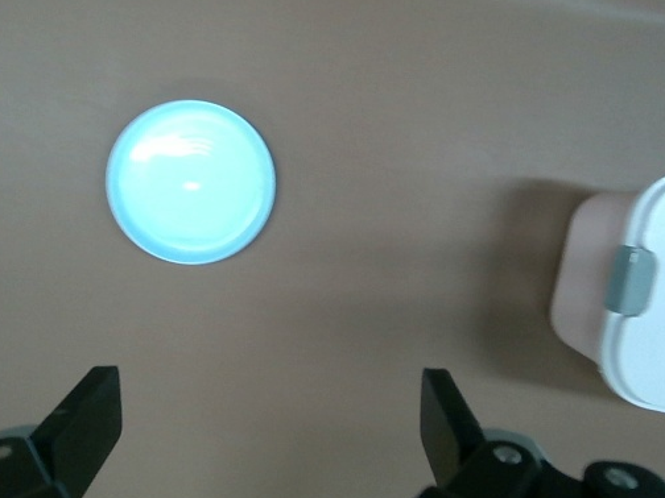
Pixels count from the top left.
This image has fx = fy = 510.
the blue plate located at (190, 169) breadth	19 centimeters
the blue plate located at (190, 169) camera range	59 centimeters
